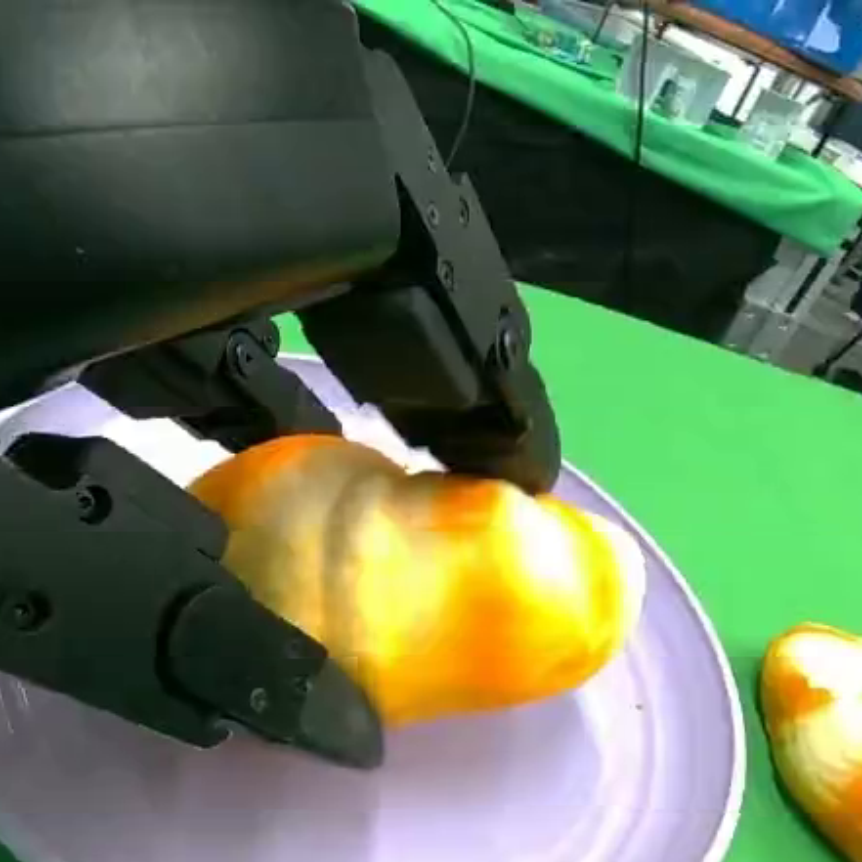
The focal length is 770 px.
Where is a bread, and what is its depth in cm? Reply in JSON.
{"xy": [464, 595], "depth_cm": 13.3}
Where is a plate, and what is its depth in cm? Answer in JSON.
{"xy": [575, 812], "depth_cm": 17.5}
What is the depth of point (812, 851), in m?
0.198
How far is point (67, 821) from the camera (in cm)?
13.7
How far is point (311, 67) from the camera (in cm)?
8.1
